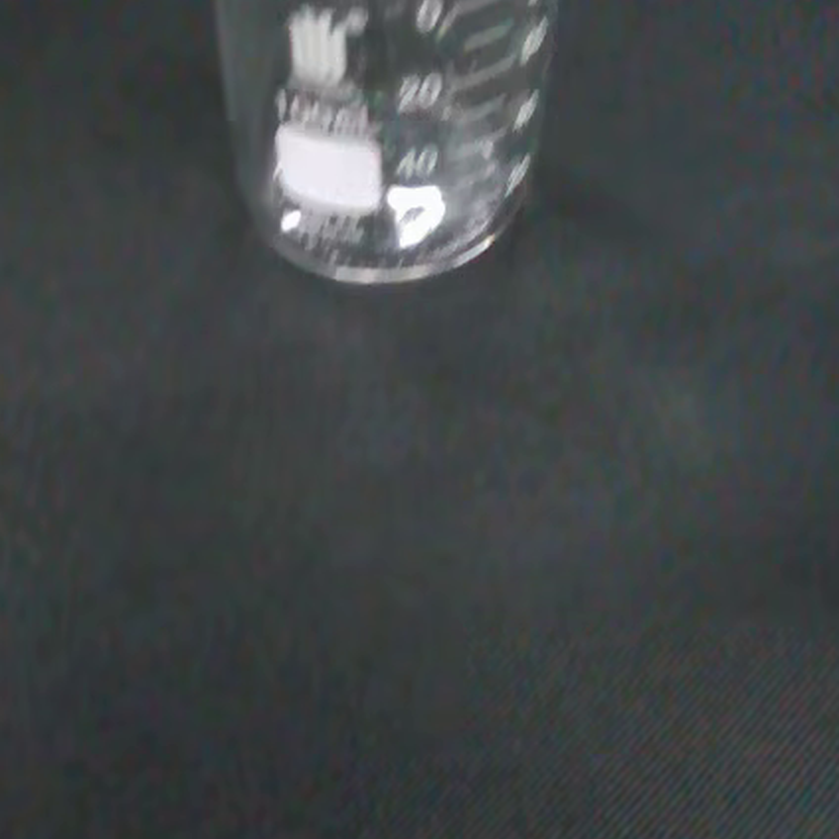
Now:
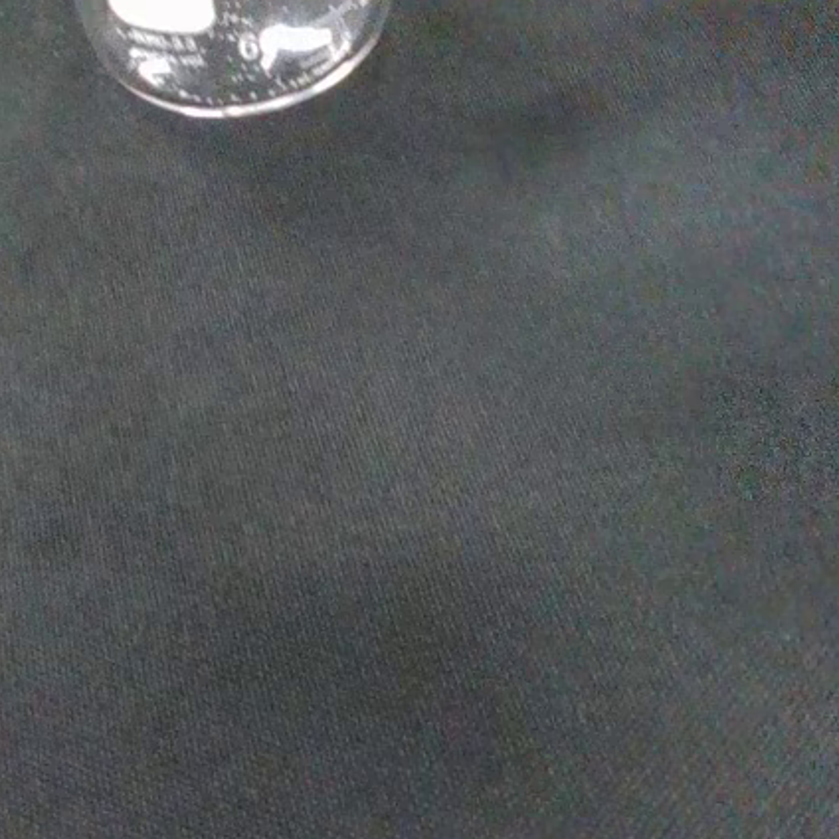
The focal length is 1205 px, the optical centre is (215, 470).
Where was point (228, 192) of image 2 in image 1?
[377, 354]
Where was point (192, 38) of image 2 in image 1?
[357, 210]
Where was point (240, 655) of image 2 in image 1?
[407, 798]
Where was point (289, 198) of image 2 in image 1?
[434, 363]
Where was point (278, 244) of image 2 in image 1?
[425, 406]
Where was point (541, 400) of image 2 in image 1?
[676, 571]
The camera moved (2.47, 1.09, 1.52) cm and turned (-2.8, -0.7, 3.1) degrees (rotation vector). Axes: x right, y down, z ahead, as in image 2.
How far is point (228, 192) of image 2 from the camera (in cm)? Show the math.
In image 1: (377, 354)
Lens distortion: small
Corrected for the turn = (377, 354) rotated by (2.8, 0.7, -3.1) degrees = (385, 285)
Parallax in x = 385 - 228 = 157 px
Pixels from centre = 385 - 215 = 170 px
Depth = (focal length · move right - pixels from centre · move ahead) / parallax = (1205 · 2.47 - 170 · 1.52) / 157 = (2976.35 - 258.4) / 157 = 2717.95 / 157 = 17.3 cm
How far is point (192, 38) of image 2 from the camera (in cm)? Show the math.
In image 1: (357, 210)
Lens distortion: small
Corrected for the turn = (357, 210) rotated by (2.8, 0.7, -3.1) degrees = (358, 139)
Parallax in x = 358 - 192 = 166 px
Pixels from centre = 358 - 215 = 143 px
Depth = (focal length · move right - pixels from centre · move ahead) / parallax = (1205 · 2.47 - 143 · 1.52) / 166 = (2976.35 - 217.36) / 166 = 2758.99 / 166 = 16.6 cm
